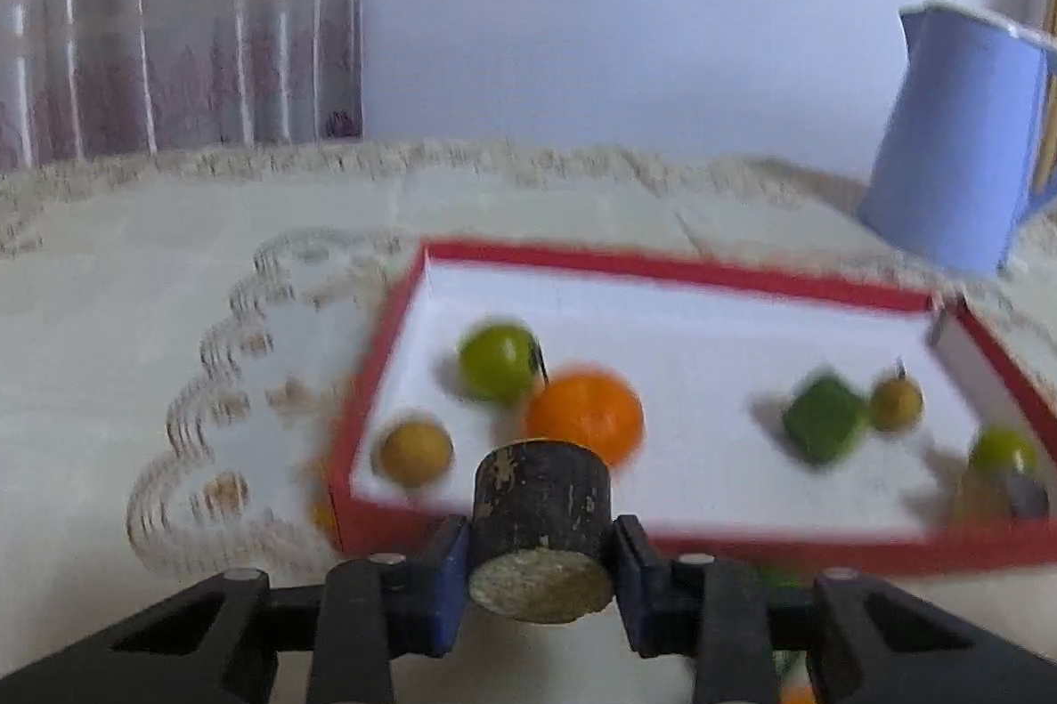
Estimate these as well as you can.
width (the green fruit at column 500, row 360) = 3.3 cm
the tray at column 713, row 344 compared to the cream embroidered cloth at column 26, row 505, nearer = the cream embroidered cloth
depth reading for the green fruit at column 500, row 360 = 26.4 cm
